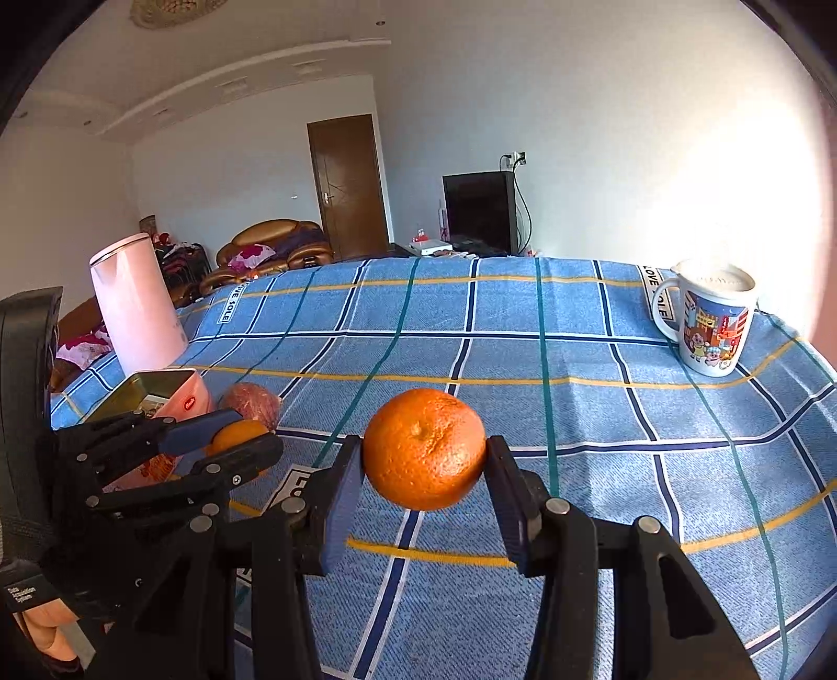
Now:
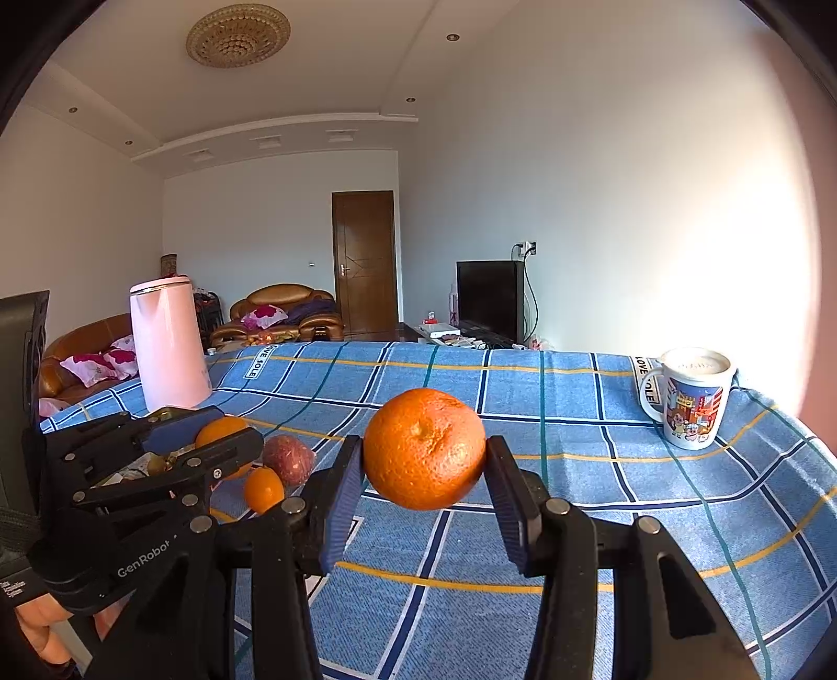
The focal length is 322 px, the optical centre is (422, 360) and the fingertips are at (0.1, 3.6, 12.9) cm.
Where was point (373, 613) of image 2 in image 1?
[346, 595]
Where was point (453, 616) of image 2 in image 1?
[439, 598]
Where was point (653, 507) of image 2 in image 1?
[676, 447]
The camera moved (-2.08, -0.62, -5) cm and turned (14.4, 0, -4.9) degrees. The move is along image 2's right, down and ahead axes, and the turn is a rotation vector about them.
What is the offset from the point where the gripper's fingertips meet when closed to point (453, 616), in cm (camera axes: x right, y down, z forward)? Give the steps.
Same point in image 1: (439, 598)
Lens distortion: too large to triangulate
Depth ≈ 14.0 cm
Right of the camera ≈ 1.8 cm
Down from the camera ≈ 14.7 cm
Offset = (right, down, depth) - fingertips = (1.8, 14.7, 14.0) - (0.1, 3.6, 12.9) = (1.7, 11.1, 1.1) cm
If I closed now, would that point be between the fingertips? no
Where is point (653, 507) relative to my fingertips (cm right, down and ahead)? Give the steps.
Same point in image 1: (676, 447)
Lens distortion: too large to triangulate
Depth ≈ 19.5 cm
Right of the camera ≈ 19.2 cm
Down from the camera ≈ 12.2 cm
Offset = (right, down, depth) - fingertips = (19.2, 12.2, 19.5) - (0.1, 3.6, 12.9) = (19.1, 8.6, 6.6) cm
If I closed now, would that point be between the fingertips? no
